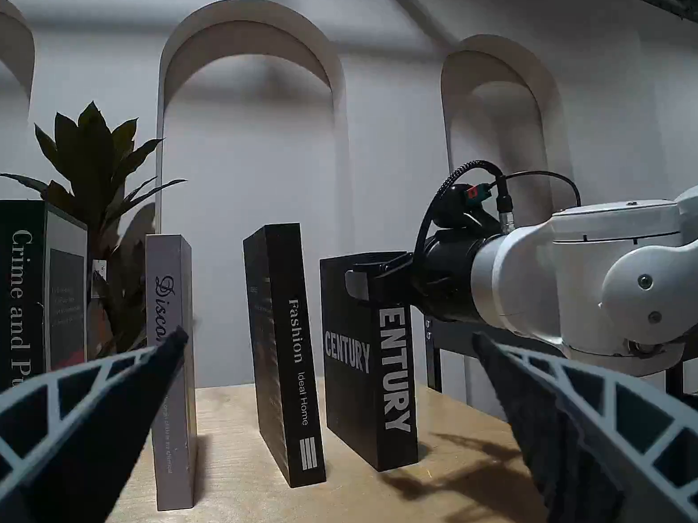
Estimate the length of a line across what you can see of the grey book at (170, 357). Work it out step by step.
Real size ≈ 23.9 cm
Endpoints: (166, 234), (175, 509)
Apparent size = √((175 − 166)² + (509 − 234)²) = 275 px
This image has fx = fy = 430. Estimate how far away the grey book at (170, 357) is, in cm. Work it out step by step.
Depth = focal length × real size / apparent size = 430 × 23.9 / 275 = 37.4 cm
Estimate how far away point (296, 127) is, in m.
2.033
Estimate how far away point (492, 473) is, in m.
0.393
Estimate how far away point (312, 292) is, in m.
1.940
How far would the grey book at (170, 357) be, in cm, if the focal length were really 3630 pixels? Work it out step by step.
Depth = focal length × real size / apparent size = 3630 × 23.9 / 275 = 315.5 cm
